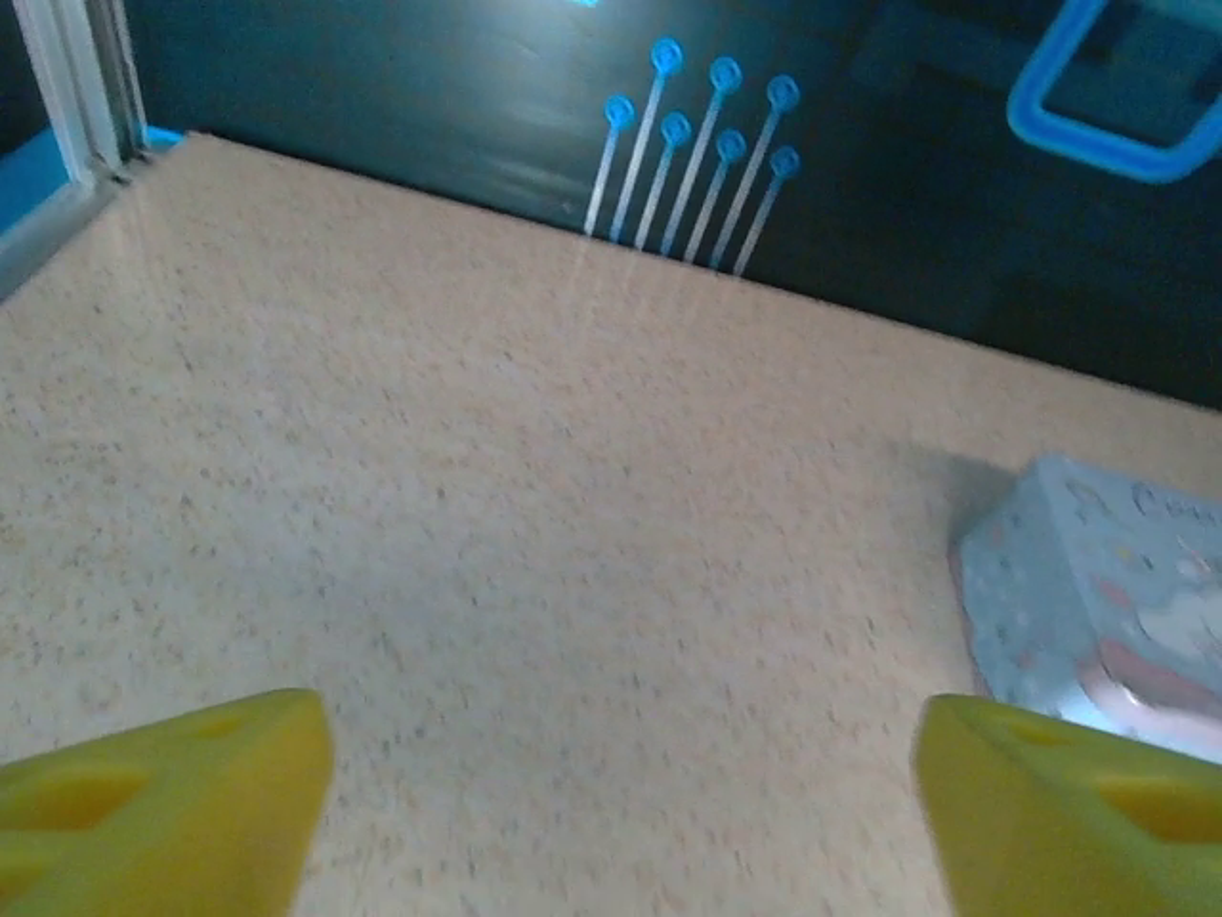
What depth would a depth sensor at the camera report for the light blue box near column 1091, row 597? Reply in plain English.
From the viewpoint of this photo, the light blue box near column 1091, row 597 is 0.294 m away.
